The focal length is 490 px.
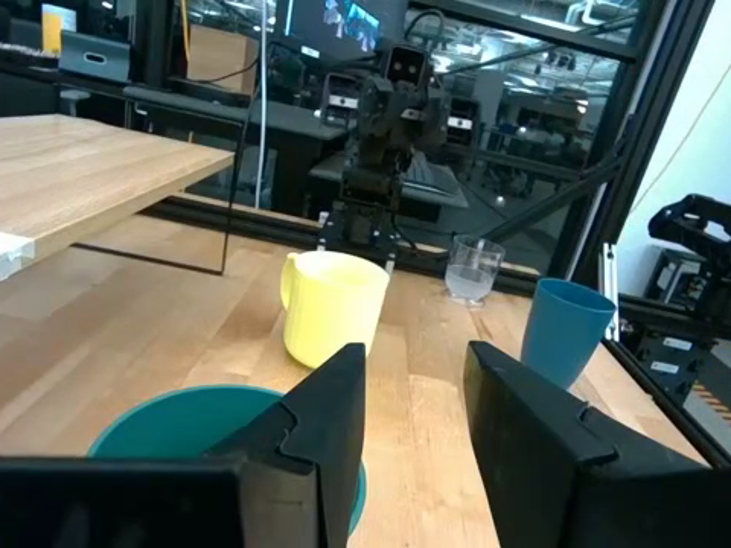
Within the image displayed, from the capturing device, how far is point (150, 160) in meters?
0.44

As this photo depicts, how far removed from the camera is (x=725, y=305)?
793 mm

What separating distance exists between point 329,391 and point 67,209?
0.847ft

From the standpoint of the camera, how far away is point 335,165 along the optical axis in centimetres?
119.6

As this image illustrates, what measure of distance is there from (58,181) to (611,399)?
0.54 metres

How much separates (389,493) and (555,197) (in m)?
0.57

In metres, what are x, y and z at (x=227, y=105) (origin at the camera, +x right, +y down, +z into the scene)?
(-0.341, -0.416, 1.225)

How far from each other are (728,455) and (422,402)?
29.7 cm

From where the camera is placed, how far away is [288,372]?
435 millimetres

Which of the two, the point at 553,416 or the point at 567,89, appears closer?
the point at 553,416

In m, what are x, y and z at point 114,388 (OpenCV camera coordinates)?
(-0.185, 0.085, 0.364)

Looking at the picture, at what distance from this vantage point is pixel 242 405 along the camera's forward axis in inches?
7.70

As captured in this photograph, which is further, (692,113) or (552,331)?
(692,113)

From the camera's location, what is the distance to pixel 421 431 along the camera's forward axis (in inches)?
15.56

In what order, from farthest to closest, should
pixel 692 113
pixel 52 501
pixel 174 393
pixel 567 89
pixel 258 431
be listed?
pixel 567 89, pixel 692 113, pixel 174 393, pixel 258 431, pixel 52 501

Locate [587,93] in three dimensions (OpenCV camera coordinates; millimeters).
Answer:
(1564, -1273, 3451)

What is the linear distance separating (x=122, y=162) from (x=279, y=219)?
43.9 centimetres

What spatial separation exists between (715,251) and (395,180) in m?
0.58

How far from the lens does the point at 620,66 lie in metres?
3.35

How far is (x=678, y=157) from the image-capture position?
3069 millimetres

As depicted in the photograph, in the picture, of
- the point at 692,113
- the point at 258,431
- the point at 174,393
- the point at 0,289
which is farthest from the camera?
the point at 692,113

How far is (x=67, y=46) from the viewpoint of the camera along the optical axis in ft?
5.87

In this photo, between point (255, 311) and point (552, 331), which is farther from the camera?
point (255, 311)
